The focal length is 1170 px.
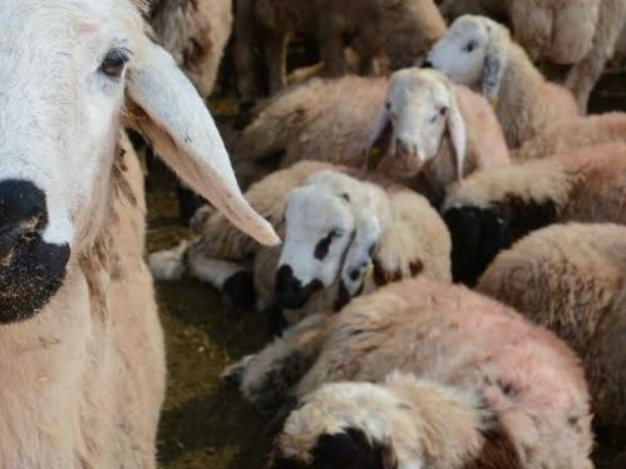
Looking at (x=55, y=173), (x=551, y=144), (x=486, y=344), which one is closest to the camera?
(x=55, y=173)

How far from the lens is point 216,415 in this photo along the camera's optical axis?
4765 millimetres

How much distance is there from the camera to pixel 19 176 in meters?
1.85

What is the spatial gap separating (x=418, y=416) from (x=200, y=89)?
4587 millimetres

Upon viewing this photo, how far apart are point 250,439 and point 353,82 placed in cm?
263

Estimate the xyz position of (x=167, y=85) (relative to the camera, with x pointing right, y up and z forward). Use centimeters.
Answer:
(-27, 28, 226)

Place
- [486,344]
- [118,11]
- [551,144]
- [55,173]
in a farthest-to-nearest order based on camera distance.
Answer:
[551,144], [486,344], [118,11], [55,173]

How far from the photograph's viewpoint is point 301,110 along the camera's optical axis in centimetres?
640

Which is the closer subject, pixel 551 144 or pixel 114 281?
pixel 114 281

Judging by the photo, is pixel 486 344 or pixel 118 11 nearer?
pixel 118 11

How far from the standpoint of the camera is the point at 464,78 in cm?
661

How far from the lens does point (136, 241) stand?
10.9 feet

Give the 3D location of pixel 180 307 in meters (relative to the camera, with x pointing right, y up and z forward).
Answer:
(-0.61, -0.34, 5.60)

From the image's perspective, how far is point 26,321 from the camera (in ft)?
6.90

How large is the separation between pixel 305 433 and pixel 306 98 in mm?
3412

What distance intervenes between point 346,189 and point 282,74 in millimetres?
4109

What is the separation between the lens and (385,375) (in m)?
3.91

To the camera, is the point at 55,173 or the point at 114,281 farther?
the point at 114,281

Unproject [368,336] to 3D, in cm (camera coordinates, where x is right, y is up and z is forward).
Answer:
(20, -36, 416)

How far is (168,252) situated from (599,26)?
11.6 feet

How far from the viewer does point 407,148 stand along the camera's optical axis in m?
5.39

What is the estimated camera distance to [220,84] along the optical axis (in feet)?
30.9

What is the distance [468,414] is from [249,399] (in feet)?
4.42
